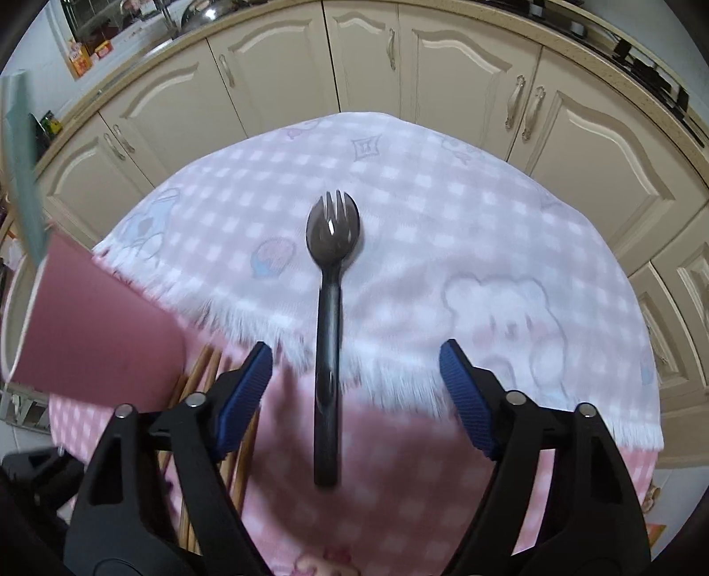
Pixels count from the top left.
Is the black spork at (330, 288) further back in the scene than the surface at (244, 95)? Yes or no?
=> no
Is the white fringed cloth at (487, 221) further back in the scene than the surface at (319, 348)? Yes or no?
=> yes
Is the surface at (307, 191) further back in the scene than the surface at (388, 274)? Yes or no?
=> yes
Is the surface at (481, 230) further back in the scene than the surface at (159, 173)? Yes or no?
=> no
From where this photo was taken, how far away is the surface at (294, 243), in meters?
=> 0.167
